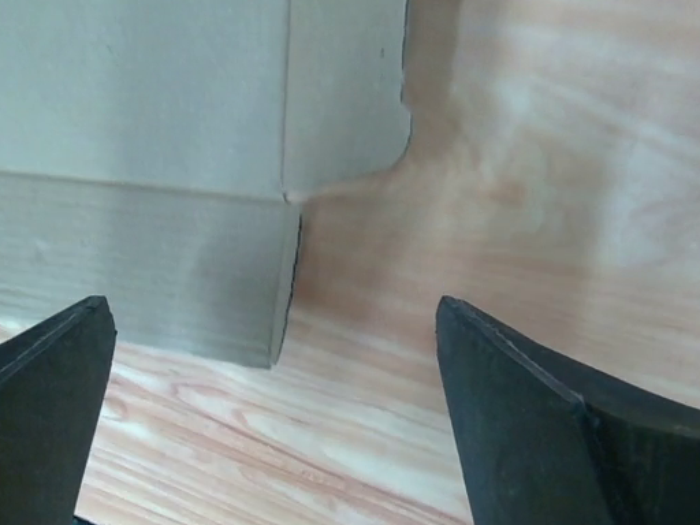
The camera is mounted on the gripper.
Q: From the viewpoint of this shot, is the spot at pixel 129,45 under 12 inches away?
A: yep
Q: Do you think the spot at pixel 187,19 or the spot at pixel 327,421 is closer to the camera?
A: spot at pixel 187,19
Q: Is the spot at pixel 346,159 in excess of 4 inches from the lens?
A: yep
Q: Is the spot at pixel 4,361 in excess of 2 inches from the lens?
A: yep
